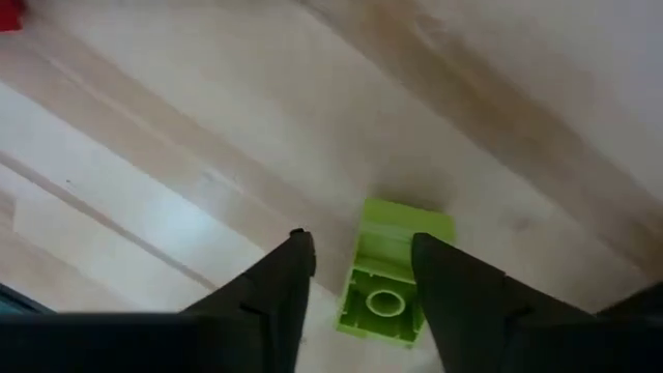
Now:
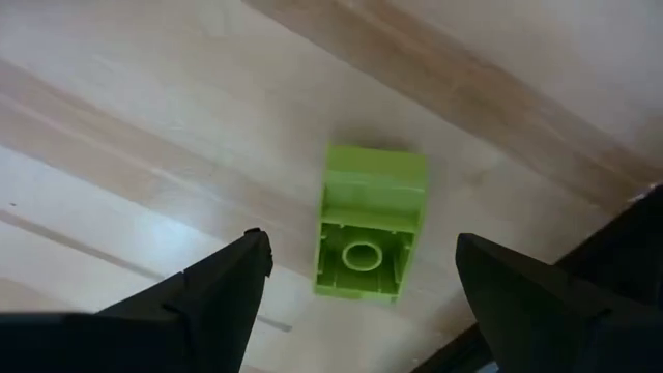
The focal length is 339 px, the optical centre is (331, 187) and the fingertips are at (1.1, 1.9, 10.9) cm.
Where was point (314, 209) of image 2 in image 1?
[347, 226]
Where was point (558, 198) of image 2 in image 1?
[600, 255]
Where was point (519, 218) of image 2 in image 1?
[558, 268]
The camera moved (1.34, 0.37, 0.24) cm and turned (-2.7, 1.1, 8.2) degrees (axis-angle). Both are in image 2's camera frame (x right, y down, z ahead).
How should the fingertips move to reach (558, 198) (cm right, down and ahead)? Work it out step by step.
Same point in image 1: (600, 255)
Lens distortion: small
Without the rotation = (600, 255) rotated by (2.7, -1.1, -8.2) degrees = (594, 200)
Shift in x = 594 - 558 = 36 px
Pixels from centre = 594 - 331 = 263 px
Depth = (focal length · move right - pixels from centre · move ahead) / shift = (339 · 1.34 - 263 · 0.24) / 36 = (454.26 - 63.12) / 36 = 391.14 / 36 = 10.9 cm
Right of the camera = (x - centre x) · depth / focal length = (558 - 331) · 10.9 / 339 = 7.3 cm
Down from the camera = (y - centre y) · depth / focal length = (198 - 187) · 10.9 / 339 = 0.4 cm
From the fingertips = (right, down, depth) - fingertips = (7.3, 0.4, 10.9) - (1.1, 1.9, 10.9) = (6.2, -1.5, 0.0) cm
Between the fingers? no
